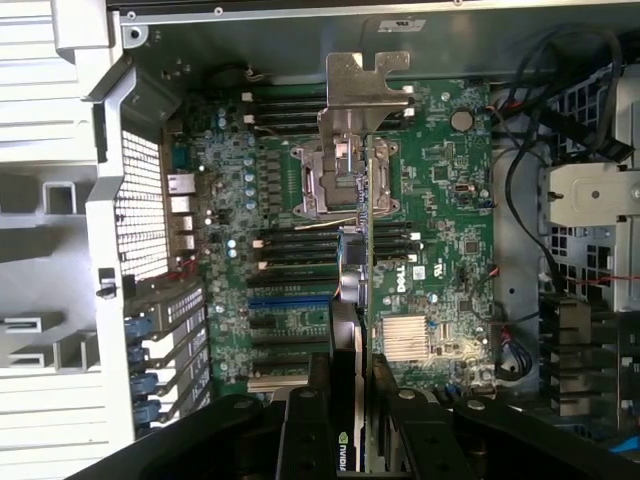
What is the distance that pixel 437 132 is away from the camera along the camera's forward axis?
0.376 meters

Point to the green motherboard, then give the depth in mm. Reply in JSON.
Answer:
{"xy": [440, 200], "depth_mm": 382}

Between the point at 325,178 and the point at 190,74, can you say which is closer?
the point at 190,74

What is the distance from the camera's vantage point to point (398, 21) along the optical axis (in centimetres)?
25.8

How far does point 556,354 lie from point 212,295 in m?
0.310

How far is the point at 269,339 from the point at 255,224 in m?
0.114

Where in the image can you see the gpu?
(365, 200)

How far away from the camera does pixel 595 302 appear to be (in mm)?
327

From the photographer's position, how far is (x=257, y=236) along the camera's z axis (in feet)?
1.230

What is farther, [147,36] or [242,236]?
[242,236]

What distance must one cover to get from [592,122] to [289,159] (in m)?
0.261

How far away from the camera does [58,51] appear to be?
0.231 meters

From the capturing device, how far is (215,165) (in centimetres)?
37.7

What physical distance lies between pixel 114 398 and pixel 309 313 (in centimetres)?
18.9

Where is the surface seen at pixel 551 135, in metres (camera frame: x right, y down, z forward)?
(0.224, -0.105, 0.379)

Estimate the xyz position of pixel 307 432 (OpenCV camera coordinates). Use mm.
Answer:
(-3, 44, 92)

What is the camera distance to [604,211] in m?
0.300

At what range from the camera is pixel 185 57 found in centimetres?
29.4

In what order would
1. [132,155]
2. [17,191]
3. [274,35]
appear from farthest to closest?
1. [17,191]
2. [132,155]
3. [274,35]
